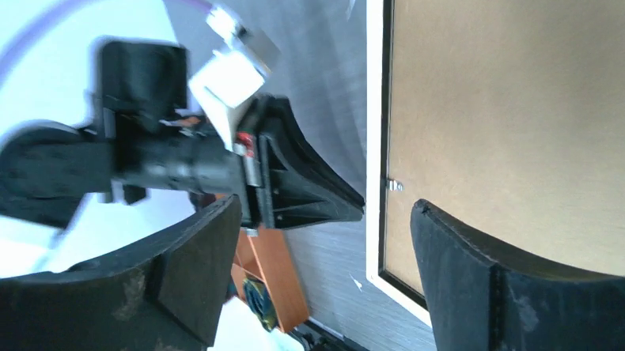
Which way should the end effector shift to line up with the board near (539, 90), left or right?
right
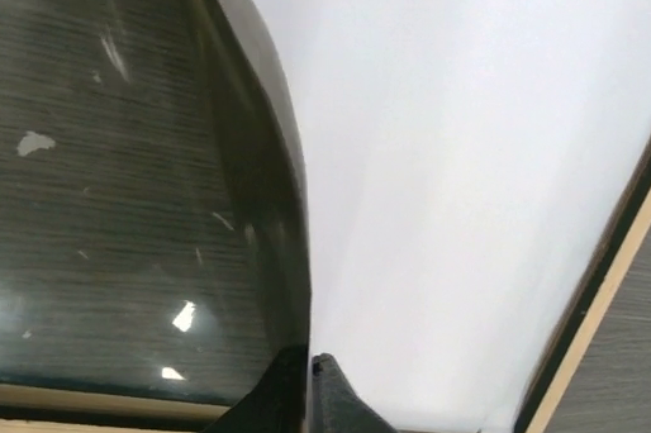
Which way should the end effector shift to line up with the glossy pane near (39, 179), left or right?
left
